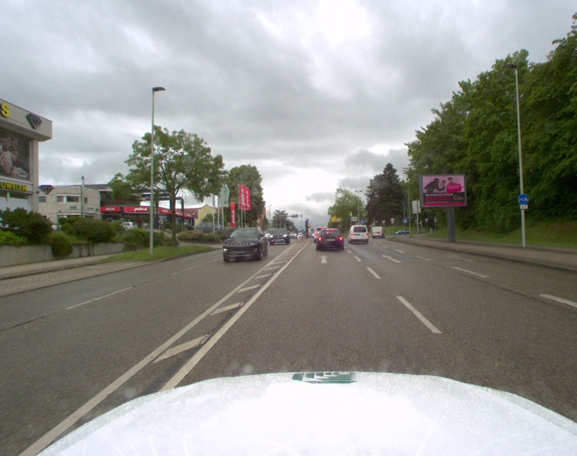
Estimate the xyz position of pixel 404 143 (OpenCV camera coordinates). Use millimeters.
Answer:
(17144, -12167, 55729)

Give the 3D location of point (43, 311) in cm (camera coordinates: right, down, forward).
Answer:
(-505, 171, 859)

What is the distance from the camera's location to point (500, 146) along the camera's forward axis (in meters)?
27.4

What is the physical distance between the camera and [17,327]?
7029 millimetres

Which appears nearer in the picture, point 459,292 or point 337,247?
point 459,292

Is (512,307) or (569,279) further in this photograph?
(569,279)

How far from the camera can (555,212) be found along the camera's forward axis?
88.1 feet

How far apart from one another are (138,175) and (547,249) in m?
26.2

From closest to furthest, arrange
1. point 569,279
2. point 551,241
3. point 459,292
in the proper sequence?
point 459,292 → point 569,279 → point 551,241

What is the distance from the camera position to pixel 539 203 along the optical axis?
2549 cm

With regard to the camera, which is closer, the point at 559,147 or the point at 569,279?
the point at 569,279

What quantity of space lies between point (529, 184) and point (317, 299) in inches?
1042

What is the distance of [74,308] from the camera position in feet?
28.7

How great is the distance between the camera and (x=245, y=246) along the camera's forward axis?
63.3 ft

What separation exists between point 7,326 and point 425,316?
23.8ft

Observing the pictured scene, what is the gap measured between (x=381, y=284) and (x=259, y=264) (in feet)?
24.8

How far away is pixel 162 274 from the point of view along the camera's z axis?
1519 centimetres

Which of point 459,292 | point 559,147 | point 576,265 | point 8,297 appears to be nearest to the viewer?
point 459,292

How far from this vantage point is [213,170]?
2624cm

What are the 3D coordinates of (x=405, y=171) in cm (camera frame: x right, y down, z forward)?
(1536, -729, 4939)

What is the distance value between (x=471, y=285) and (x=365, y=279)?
114 inches

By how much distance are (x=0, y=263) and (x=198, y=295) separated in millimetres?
17145

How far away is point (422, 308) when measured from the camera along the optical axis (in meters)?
7.09
